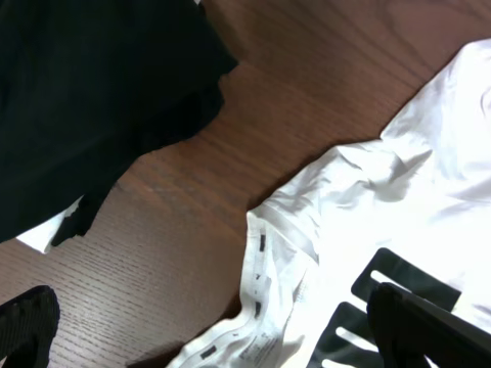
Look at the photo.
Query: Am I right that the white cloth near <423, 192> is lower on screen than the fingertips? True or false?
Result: False.
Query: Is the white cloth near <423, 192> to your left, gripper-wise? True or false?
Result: false
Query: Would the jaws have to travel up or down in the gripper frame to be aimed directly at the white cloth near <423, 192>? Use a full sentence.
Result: For pointing at the white cloth near <423, 192>, the required vertical shift in the end effector's frame is down.
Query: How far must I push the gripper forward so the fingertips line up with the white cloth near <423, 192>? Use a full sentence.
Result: The axial distance from the jaws to the white cloth near <423, 192> is 19.2 cm.
